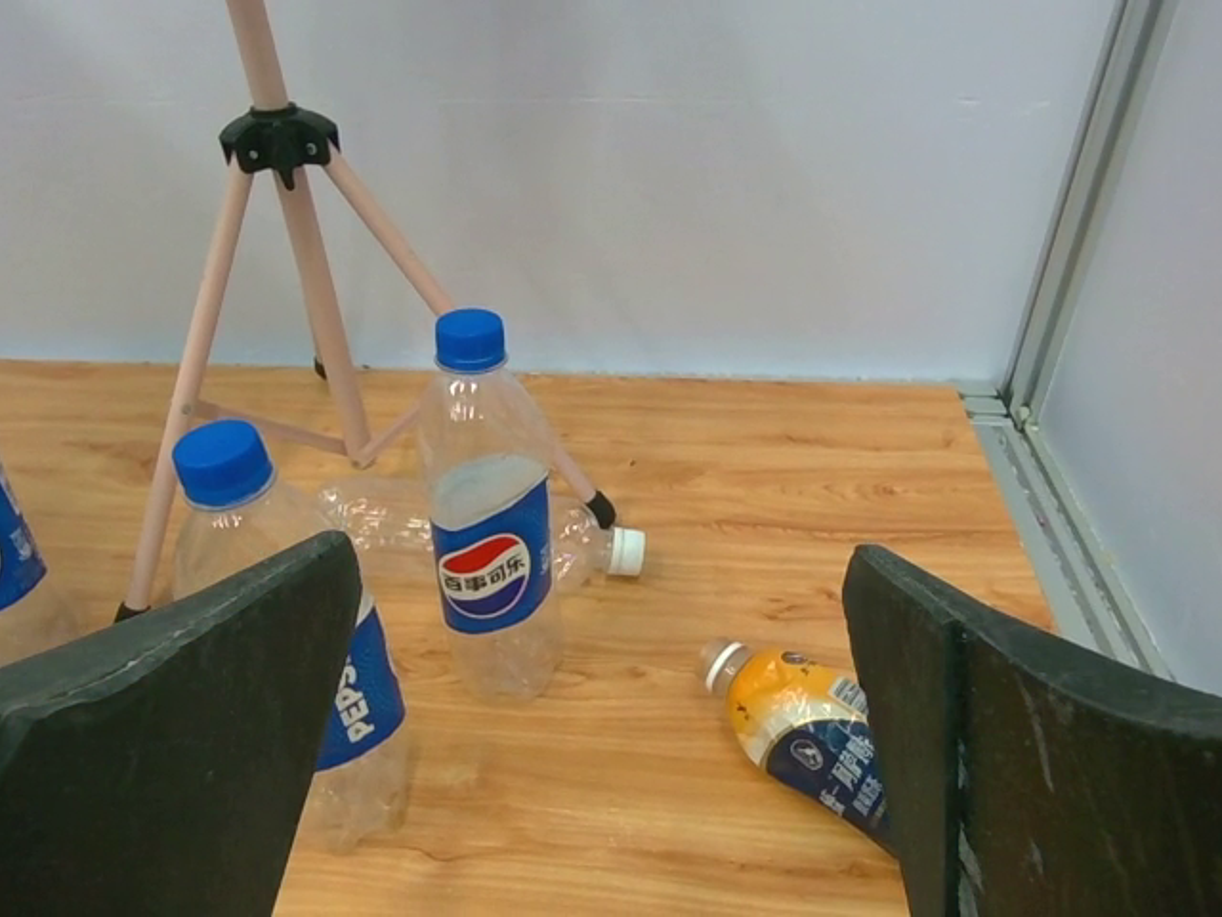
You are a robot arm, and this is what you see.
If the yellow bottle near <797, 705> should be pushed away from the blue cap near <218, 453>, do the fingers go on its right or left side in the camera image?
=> Left
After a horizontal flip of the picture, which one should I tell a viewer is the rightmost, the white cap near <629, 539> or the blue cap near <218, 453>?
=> The blue cap
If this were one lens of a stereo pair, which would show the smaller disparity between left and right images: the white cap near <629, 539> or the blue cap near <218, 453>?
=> The white cap
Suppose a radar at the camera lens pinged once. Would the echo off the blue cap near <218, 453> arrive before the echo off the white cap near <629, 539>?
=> Yes
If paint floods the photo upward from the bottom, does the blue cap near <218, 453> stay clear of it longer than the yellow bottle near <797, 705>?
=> Yes
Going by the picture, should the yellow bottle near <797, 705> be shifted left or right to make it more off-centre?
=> Right
